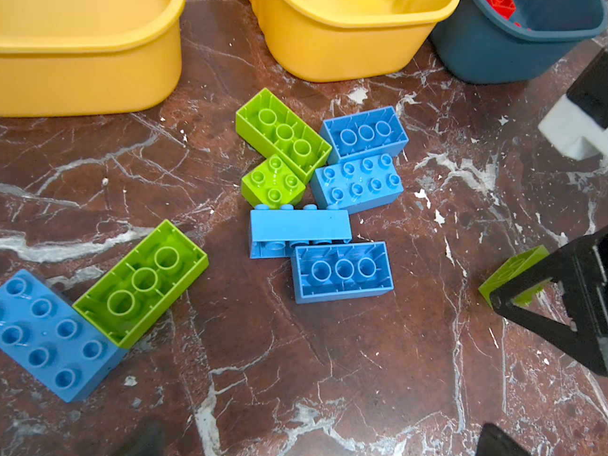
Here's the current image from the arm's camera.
Down or up: in the picture, where is the lime green brick located at x=271, y=185 compared with the blue brick located at x=25, y=319?

Up.

Looking at the picture, would you say the blue brick located at x=25, y=319 is left or right of the lime green brick located at x=271, y=185?

Left.

